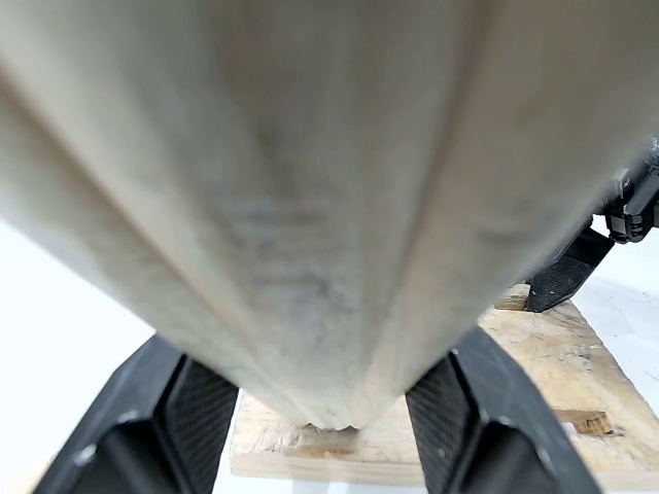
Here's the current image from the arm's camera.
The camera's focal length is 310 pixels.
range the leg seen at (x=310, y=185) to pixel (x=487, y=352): 5.1 cm.
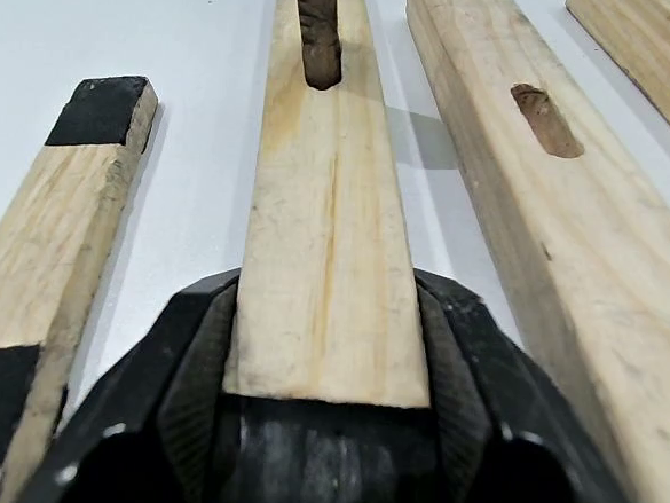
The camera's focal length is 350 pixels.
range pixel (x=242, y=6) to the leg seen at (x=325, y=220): 16.0 cm.
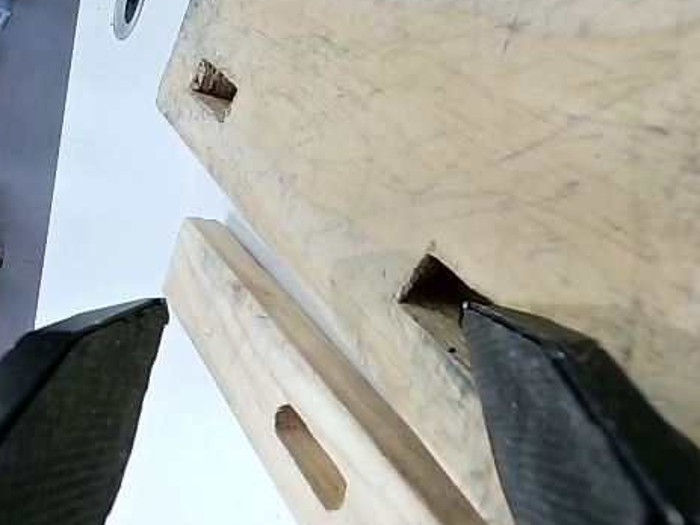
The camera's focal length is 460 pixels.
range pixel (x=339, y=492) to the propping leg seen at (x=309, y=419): 2.1 cm.
